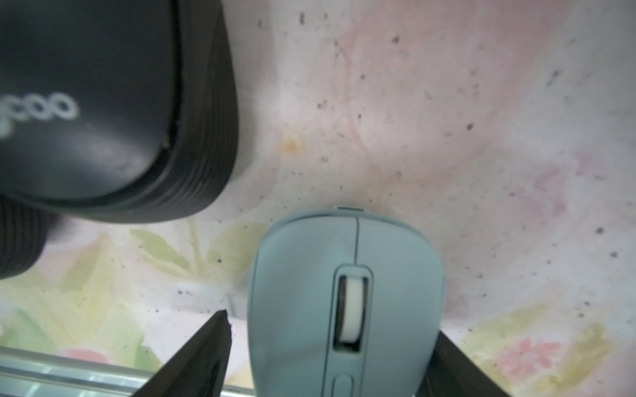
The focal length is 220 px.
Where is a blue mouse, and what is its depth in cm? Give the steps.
Pixel: (347, 291)
Opposite edges: (249, 302), (443, 302)
Size in pixels = 443 − 249 = 194 px
Physical size ≈ 5.5 cm
Distance = focal length × physical size ÷ size in pixels = 220 × 5.5 ÷ 194 = 6.2 cm
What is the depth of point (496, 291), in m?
0.093
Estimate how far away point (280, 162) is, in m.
0.073
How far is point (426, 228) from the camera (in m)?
0.082
